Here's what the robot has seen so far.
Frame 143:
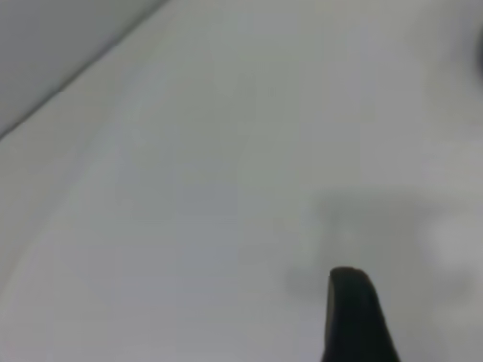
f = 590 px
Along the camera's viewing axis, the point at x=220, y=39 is 641 millimetres out.
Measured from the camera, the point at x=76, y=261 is 664 millimetres away.
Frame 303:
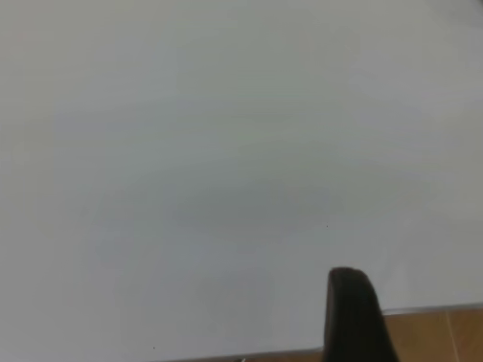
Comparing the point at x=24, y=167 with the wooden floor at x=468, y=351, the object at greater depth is the wooden floor at x=468, y=351.
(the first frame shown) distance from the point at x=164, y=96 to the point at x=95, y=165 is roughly 111 millimetres
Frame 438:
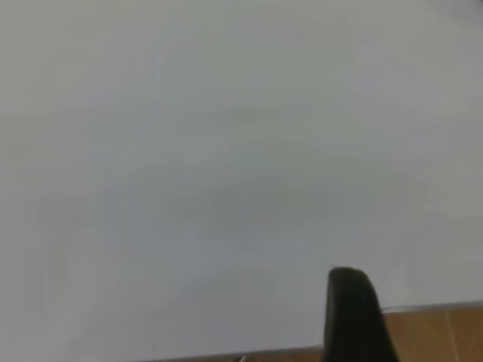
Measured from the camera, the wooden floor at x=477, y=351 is 1337 millimetres away.
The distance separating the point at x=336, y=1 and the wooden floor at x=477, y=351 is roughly 1035 millimetres.
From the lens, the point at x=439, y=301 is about 450 millimetres away.
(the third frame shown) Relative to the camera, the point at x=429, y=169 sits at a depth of 502 millimetres.
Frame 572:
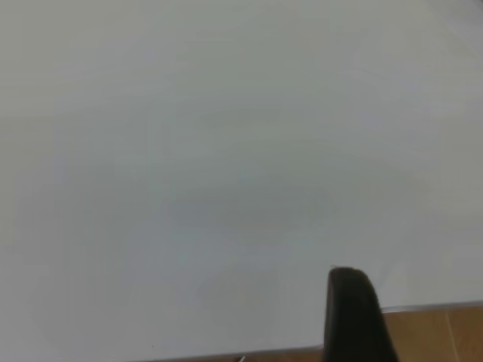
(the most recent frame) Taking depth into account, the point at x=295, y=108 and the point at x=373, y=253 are 151 millimetres apart.
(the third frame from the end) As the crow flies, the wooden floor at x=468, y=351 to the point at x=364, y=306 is 1377 millimetres.
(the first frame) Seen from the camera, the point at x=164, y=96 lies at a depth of 653 millimetres.
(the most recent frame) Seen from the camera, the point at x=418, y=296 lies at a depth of 453 millimetres.
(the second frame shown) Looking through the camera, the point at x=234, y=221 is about 486 millimetres away.
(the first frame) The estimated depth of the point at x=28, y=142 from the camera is 693 millimetres.
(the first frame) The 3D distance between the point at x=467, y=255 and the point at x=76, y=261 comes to 413 millimetres.
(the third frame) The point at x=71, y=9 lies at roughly 590 millimetres from the camera.
